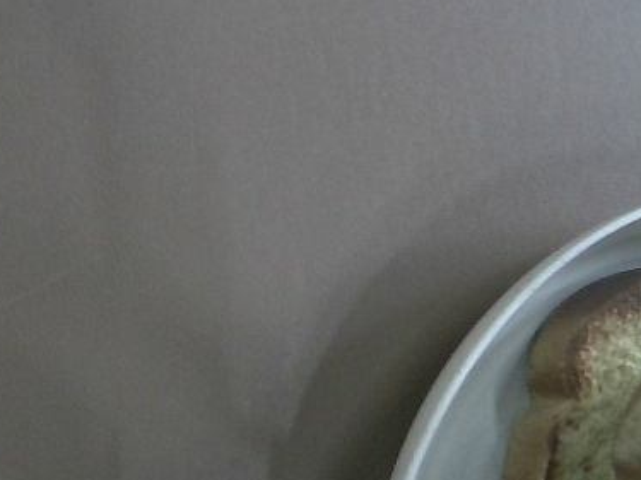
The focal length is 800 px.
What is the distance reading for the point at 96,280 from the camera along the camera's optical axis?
0.17 metres

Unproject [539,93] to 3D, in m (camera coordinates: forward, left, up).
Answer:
(0.209, -0.057, 0.039)

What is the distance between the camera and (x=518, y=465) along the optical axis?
19.2 centimetres

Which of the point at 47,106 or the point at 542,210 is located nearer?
the point at 47,106

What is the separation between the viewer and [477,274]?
0.673 feet

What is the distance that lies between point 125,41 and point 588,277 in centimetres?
12.6

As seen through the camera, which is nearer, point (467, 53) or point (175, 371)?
point (175, 371)

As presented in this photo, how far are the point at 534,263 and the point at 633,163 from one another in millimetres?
42

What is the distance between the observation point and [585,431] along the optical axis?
18.4cm

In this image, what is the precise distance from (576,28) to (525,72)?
2.0cm

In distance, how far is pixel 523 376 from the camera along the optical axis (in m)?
0.20

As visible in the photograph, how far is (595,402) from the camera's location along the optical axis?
7.34 inches

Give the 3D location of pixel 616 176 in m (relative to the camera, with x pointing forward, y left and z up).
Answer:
(0.219, -0.081, 0.017)

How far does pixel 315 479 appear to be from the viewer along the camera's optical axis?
19.3 cm

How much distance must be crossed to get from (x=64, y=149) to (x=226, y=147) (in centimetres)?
3.5

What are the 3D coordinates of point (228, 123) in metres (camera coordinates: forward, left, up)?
(0.179, 0.021, 0.026)

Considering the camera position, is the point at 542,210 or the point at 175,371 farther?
the point at 542,210

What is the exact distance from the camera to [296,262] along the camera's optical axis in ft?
0.61

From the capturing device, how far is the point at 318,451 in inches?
7.59

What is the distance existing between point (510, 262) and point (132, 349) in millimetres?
98

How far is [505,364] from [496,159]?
5.2 centimetres
